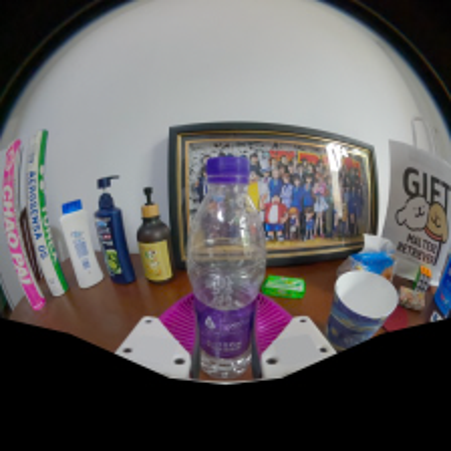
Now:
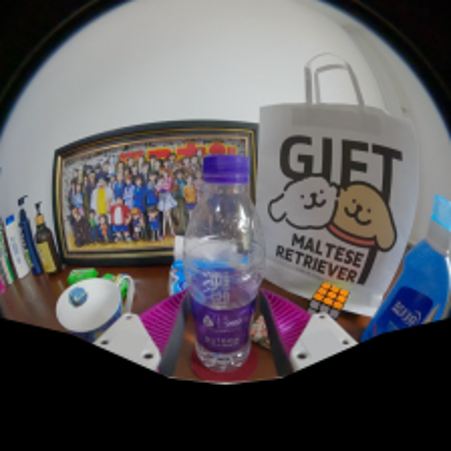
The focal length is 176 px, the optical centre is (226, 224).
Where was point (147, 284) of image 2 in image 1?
[311, 282]
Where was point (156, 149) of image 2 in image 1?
[305, 153]
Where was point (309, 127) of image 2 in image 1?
[417, 163]
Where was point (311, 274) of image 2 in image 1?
[414, 261]
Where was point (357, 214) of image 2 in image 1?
[436, 221]
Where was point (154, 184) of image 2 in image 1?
[310, 186]
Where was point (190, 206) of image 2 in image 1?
[336, 210]
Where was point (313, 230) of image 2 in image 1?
[418, 231]
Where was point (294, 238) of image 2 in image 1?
[409, 236]
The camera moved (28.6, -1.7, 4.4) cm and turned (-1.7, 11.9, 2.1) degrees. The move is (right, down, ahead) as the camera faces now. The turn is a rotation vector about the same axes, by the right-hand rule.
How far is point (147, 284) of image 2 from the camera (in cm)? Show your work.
In image 1: (311, 282)
Lens distortion: too large to triangulate
Depth: about 33.4 cm
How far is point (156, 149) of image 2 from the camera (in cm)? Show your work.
In image 1: (305, 153)
Lens distortion: too large to triangulate
Depth: about 37.7 cm
